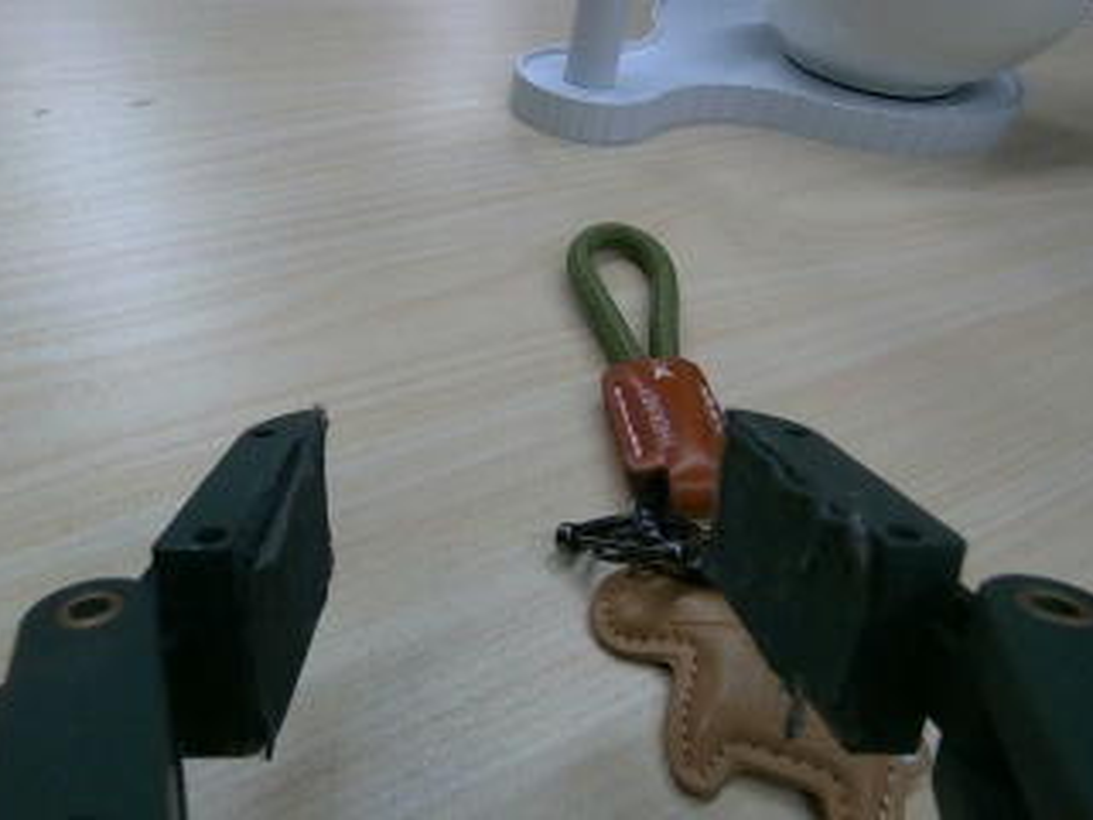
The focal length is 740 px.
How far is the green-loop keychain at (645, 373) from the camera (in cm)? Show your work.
Actual size ≈ 2.0 cm
Opposite edges: (603, 387), (687, 360)
Size in the image = √((687 - 603)² + (387 - 360)²) = 88 px
Distance = focal length × actual size / size in the image = 740 × 2.0 / 88 = 16.8 cm
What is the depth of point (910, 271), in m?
0.23
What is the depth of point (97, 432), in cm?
15.3
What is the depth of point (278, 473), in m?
0.08
